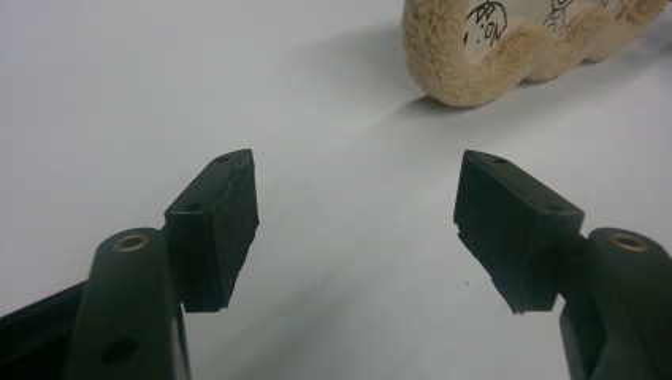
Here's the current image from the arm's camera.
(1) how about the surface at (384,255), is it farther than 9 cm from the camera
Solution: Yes
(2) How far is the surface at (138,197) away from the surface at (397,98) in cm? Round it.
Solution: The distance is about 16 cm.
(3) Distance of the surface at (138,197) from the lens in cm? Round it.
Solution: Estimated at 15 cm.
